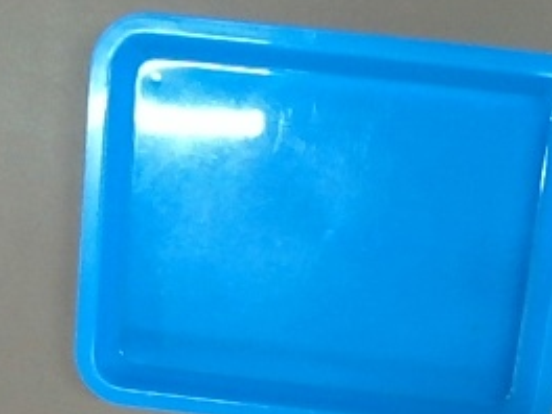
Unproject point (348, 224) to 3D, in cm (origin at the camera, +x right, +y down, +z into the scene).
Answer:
(5.1, 1.3, 57.0)

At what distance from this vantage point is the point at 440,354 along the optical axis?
1.862 ft

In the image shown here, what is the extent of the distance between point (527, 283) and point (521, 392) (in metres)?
0.076

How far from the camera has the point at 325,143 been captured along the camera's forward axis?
0.569 m

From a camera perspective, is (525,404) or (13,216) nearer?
(525,404)

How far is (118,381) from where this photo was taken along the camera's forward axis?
22.19 inches

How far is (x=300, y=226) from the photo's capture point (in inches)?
22.55

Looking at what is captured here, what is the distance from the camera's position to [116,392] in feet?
1.841

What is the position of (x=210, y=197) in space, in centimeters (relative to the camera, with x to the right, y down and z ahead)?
(-4.5, -0.5, 57.8)

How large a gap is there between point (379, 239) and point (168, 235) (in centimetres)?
14.9

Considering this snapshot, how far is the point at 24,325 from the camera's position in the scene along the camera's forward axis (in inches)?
23.38

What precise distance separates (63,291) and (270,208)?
16.2 cm

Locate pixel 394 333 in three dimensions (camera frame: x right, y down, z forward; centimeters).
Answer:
(8.4, 9.0, 57.0)

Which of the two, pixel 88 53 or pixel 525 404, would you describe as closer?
pixel 525 404

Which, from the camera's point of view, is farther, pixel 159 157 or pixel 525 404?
pixel 159 157

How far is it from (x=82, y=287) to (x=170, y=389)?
0.305 ft

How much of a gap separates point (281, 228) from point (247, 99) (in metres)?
0.091

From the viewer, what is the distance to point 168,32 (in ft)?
1.788

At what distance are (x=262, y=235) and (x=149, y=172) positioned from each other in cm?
9.0

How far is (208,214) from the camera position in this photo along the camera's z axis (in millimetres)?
578

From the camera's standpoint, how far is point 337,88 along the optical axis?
1.861 ft
